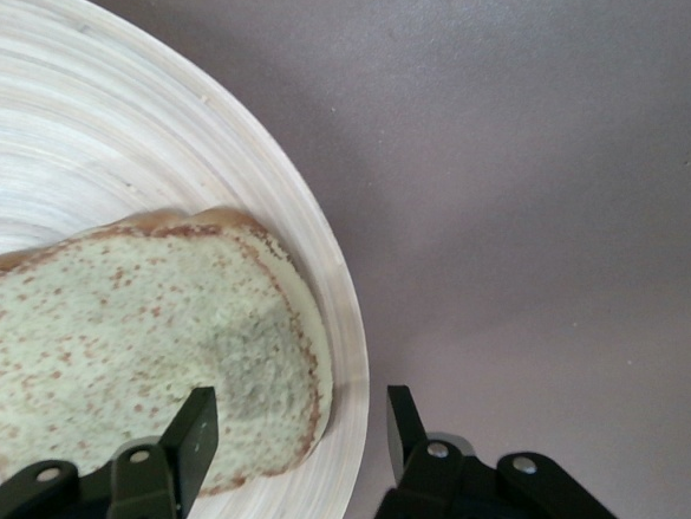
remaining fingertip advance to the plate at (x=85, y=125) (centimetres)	1.0
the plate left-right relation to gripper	left
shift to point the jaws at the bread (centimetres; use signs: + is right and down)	[-7.8, -2.4]
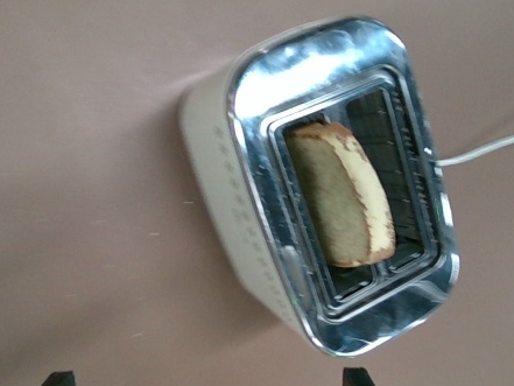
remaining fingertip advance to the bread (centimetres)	14.0
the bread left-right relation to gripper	right
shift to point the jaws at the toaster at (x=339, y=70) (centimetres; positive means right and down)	[8.1, -14.0]
